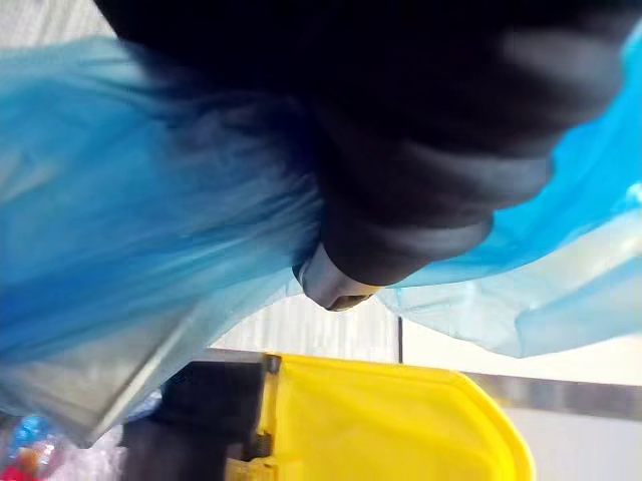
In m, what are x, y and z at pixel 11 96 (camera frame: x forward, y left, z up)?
(0.100, 0.108, 0.053)

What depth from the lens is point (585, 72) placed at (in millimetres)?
66

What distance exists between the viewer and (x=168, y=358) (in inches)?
4.90

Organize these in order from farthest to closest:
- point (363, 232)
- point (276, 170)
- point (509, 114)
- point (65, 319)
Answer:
point (65, 319) > point (276, 170) > point (363, 232) > point (509, 114)

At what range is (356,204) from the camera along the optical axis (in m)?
0.078

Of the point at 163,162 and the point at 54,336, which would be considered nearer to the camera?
the point at 163,162

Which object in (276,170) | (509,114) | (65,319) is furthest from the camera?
(65,319)

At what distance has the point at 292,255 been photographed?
0.364ft

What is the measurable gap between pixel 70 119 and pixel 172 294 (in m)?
0.081

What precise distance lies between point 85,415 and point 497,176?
157mm

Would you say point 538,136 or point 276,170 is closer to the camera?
point 538,136

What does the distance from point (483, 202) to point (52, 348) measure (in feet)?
0.706

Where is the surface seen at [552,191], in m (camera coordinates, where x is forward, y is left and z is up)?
(0.126, -0.093, 0.024)

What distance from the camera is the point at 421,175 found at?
0.064 metres

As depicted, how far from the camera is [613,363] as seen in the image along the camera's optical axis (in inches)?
11.73

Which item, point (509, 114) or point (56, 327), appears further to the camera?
point (56, 327)

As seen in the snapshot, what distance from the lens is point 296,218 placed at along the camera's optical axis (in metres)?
0.104

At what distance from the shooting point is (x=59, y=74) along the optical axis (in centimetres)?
9.2

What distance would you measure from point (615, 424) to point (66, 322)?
0.438 meters

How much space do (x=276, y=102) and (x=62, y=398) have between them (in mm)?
135

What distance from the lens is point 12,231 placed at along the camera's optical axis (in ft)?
0.432

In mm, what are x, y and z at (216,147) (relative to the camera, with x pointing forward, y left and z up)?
(108, 40, 37)

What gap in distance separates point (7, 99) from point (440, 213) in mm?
147
